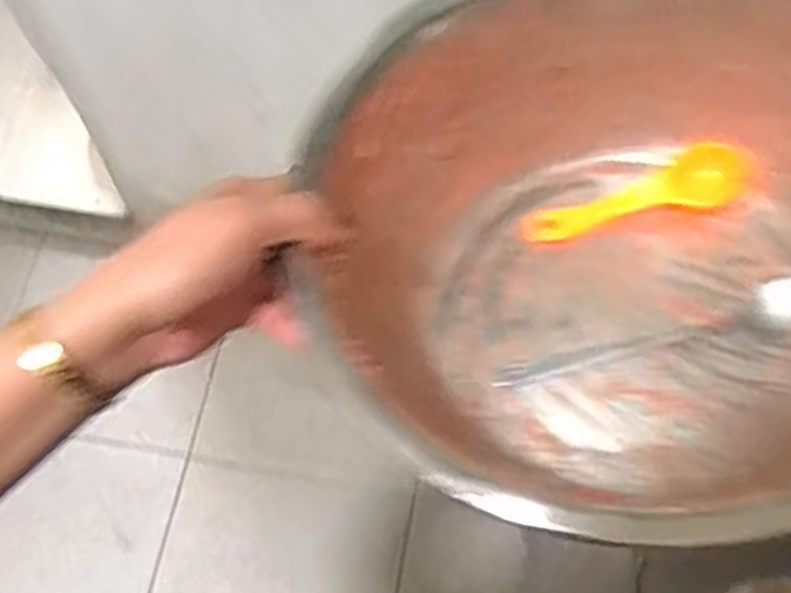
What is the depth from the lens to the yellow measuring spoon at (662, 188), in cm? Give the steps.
Opposite edges: (522, 218), (756, 170)
Physical size parallel to the image plane ≈ 13.3 cm
Apparent size = √((756 - 522)² + (218 - 170)²) = 239 px
Focal length ≈ 800 px
Depth = focal length × physical size / apparent size = 800 × 13.3 / 239 = 44.5 cm
